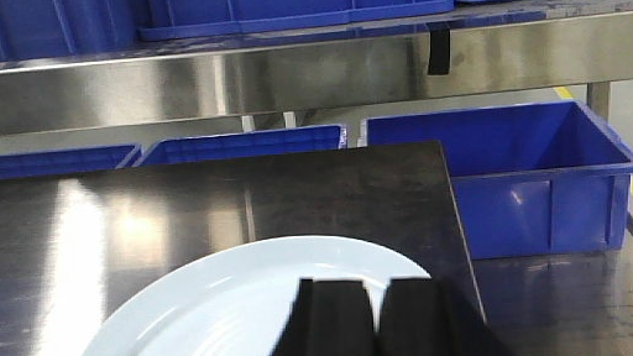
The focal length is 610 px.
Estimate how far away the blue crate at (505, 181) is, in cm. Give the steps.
True span: about 27.2 cm
Opposite edges: (500, 107), (511, 255)
Span in pixels = sqrt((511 - 500)^2 + (255 - 107)^2) = 148 px
Distance from the camera = focal length * true span / span in pixels = 610 * 27.2 / 148 = 112.1 cm
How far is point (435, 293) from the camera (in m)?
0.11
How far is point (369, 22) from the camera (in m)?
0.68
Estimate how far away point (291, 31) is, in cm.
67.2
